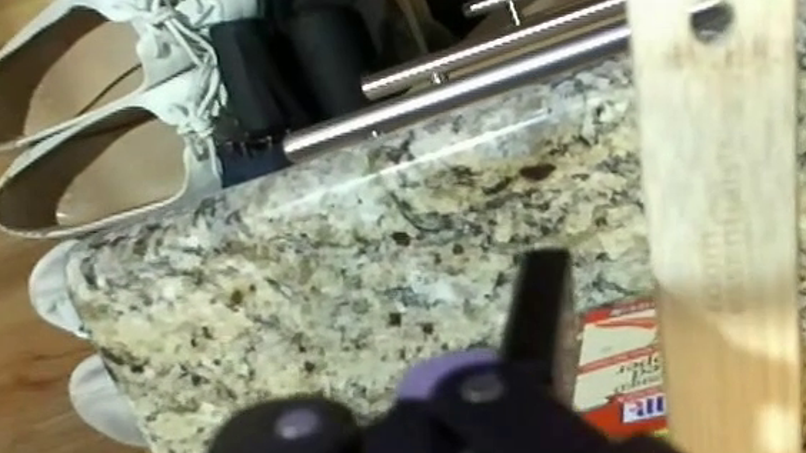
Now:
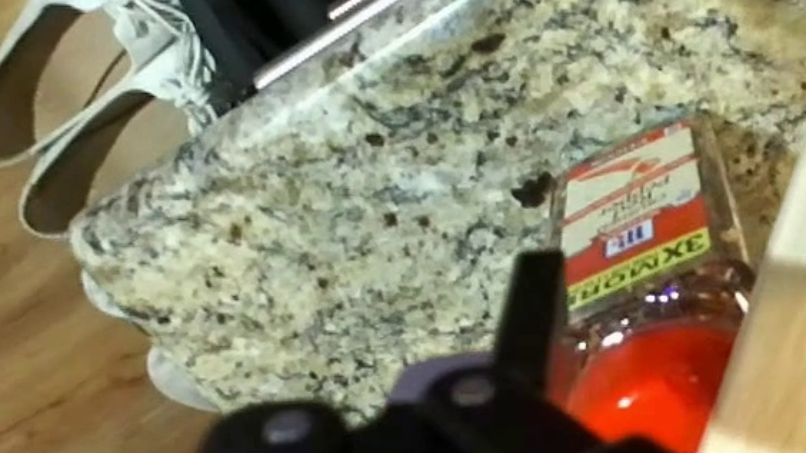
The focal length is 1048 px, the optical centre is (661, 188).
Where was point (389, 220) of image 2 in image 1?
[393, 320]
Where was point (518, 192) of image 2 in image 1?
hidden
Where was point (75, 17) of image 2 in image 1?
[98, 23]
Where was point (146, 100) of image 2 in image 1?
[147, 119]
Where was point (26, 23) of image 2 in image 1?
[49, 19]
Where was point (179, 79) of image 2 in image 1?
[187, 107]
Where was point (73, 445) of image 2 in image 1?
out of view
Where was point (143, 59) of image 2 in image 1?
[157, 79]
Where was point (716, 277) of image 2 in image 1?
out of view
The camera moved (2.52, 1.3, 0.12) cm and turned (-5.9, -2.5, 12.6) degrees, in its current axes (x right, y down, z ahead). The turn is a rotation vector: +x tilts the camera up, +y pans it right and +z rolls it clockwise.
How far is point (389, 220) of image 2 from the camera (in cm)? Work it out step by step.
Same point in image 1: (393, 320)
Lens distortion: small
Without the rotation = (393, 320) rotated by (5.9, 2.5, -12.6) degrees = (466, 261)
Disparity in x = 466 - 389 = 77 px
Pixels from centre = 466 - 661 = -195 px
Depth = (focal length * move right - pixels from centre * move ahead) / disparity = (1048 * 2.52 - (-195) * 0.12) / 77 = (2640.96 - (-23.4)) / 77 = 2664.36 / 77 = 34.6 cm
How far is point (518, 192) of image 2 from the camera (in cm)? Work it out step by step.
Same point in image 1: hidden, so can't triangulate
Depth by eye ≈ 34.5 cm
